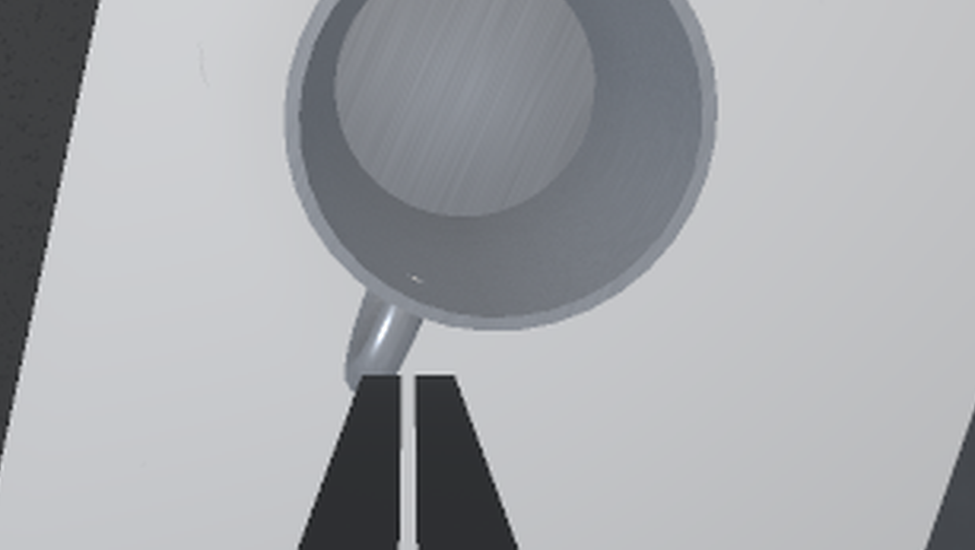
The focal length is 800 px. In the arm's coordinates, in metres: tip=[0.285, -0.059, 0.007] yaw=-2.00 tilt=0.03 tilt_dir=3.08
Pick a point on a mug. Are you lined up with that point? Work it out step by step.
Mug: at (497, 122)
Spot straight below the gripper: (406, 304)
Error right in the image ≈ 0.029 m
Error up in the image ≈ 0.031 m
Image right, in the arm's axes = (cos(yaw), sin(yaw)) = (cos(-2.00), sin(-2.00)) = (-0.416, -0.909)
Image up, in the arm's axes = (-sin(yaw), cos(yaw)) = (0.909, -0.416)
Move = error right × image right + error up × image up = 0.029 × (-0.416, -0.909) + 0.031 × (0.909, -0.416) = (0.016, -0.039) m
New position = tip + move = (0.285, -0.059) + (0.016, -0.039) = (0.301, -0.098) m
Distance to move = √(0.016² + (-0.039)²) = 0.042 m
Lined up (within 0.02 m)? 0.042 ≥ 0.02, so no
